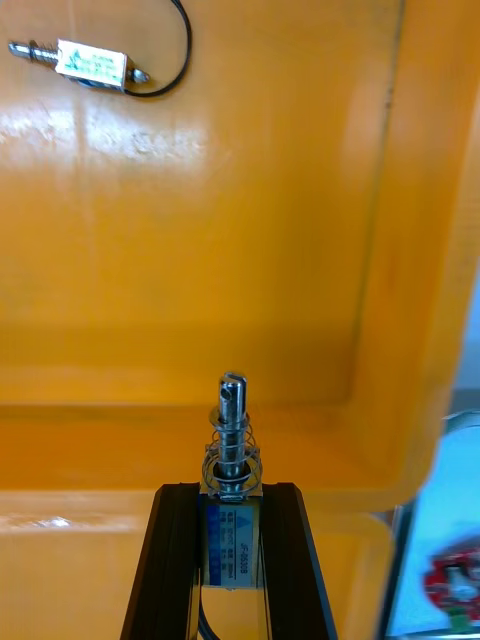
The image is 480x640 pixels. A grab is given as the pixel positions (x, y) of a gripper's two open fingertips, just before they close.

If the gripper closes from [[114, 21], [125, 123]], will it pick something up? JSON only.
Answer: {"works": true}

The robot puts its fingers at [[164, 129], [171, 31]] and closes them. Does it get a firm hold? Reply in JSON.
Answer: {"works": false, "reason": "misses"}

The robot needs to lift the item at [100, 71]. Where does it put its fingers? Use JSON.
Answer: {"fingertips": [[104, 116], [111, 28]]}

